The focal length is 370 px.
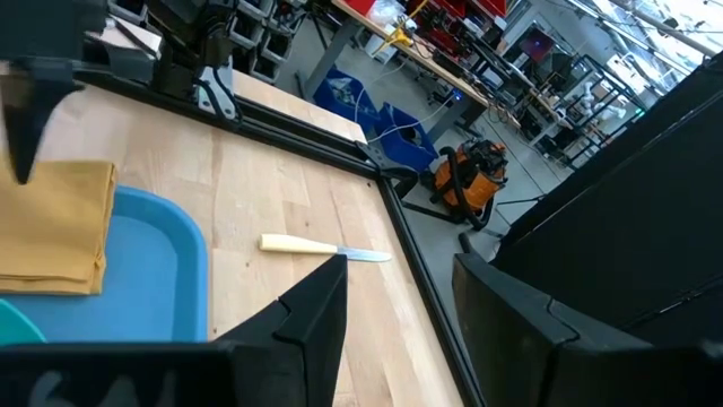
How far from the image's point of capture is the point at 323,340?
0.07m

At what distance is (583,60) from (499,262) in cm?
342.5

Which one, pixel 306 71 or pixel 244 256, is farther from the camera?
pixel 306 71

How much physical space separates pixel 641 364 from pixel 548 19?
5.93 m

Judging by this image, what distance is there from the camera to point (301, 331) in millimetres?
61

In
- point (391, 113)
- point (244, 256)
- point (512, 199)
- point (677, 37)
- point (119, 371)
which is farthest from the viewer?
point (677, 37)

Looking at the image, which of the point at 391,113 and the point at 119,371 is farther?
the point at 391,113

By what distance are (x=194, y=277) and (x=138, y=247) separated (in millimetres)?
63

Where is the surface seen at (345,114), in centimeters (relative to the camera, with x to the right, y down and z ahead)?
(-12.9, -63.5, 256.6)

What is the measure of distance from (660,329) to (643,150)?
1082 mm

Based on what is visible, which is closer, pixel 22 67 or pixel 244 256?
pixel 22 67

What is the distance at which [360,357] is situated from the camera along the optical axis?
0.40 m

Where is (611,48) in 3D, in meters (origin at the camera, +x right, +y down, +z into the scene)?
(3.236, -2.041, 4.679)

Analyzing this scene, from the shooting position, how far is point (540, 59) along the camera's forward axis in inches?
185.98

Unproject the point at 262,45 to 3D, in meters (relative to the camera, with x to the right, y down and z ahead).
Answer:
(-0.561, -0.885, 2.014)

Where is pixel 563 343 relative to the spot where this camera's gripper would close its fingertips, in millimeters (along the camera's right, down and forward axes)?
(21, 4, -52)

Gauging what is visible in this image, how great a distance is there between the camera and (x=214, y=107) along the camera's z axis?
49.9 cm

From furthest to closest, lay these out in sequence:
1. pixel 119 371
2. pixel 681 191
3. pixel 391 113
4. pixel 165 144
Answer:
pixel 391 113, pixel 681 191, pixel 165 144, pixel 119 371

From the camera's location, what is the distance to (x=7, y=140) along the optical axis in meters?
0.24

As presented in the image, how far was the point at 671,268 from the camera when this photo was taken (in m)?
1.81

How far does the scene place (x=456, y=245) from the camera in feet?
8.44

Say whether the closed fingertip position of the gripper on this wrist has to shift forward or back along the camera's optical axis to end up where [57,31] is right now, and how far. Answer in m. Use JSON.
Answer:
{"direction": "forward", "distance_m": 0.082}

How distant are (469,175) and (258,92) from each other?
2.24m

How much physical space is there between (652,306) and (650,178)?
762mm

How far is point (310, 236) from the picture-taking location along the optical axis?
1.573ft

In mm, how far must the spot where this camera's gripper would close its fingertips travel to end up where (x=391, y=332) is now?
370

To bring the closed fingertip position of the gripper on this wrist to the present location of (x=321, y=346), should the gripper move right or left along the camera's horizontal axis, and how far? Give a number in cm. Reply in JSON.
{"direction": "left", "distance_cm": 1.9}
